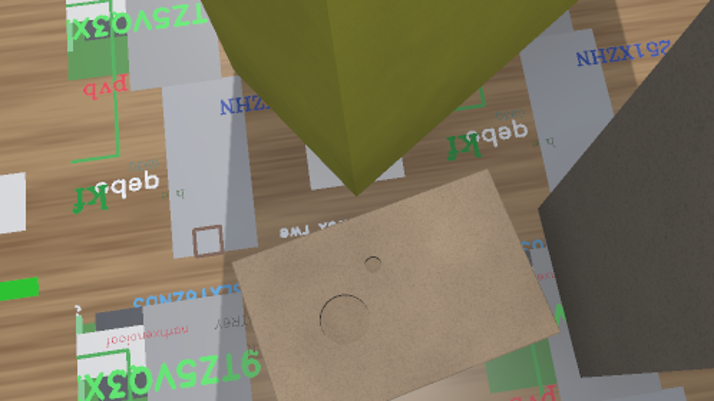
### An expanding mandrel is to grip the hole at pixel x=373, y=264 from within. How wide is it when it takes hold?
0.7 cm

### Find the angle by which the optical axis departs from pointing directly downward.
17 deg

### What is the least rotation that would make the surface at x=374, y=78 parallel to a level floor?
90 deg

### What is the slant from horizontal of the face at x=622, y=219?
90 deg

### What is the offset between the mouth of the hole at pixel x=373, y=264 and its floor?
0.3 cm

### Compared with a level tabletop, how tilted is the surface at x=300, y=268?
0 deg

